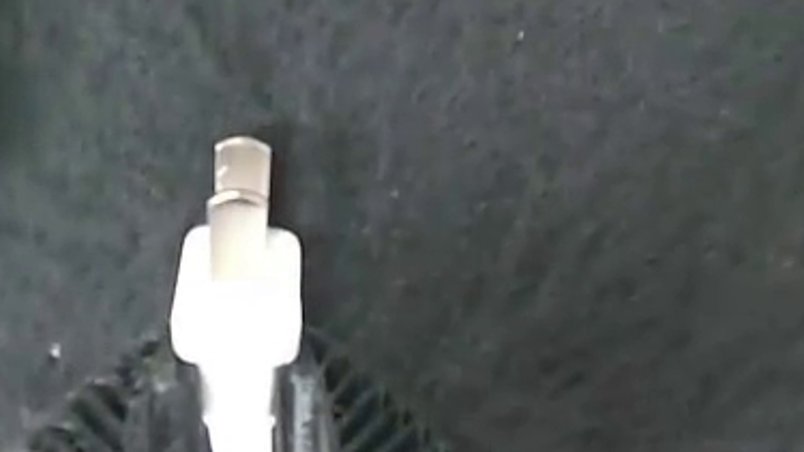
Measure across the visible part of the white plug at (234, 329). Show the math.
Actual size ≈ 1.5 cm
Opposite edges: (172, 329), (301, 329)
Apparent size = 301 − 172 = 129 px
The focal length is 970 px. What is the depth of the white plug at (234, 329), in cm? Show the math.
Depth = focal length × actual size ÷ apparent size = 970 × 1.5 ÷ 129 = 11.3 cm
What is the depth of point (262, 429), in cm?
12.0
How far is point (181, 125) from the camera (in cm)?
11.6
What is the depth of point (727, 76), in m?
0.112
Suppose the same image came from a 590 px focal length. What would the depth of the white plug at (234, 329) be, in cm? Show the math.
Depth = focal length × actual size ÷ apparent size = 590 × 1.5 ÷ 129 = 6.9 cm
